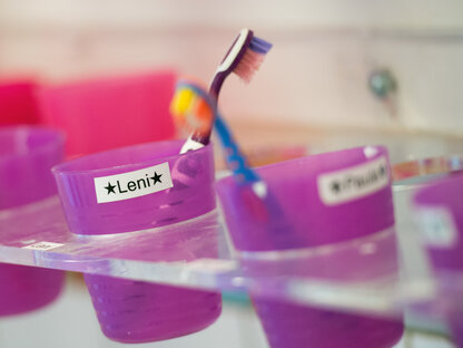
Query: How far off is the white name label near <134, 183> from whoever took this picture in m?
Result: about 0.701 m
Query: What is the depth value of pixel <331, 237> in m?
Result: about 0.628 m
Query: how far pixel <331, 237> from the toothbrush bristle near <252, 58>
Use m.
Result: about 0.100 m
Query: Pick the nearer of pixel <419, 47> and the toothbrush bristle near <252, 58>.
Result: the toothbrush bristle near <252, 58>
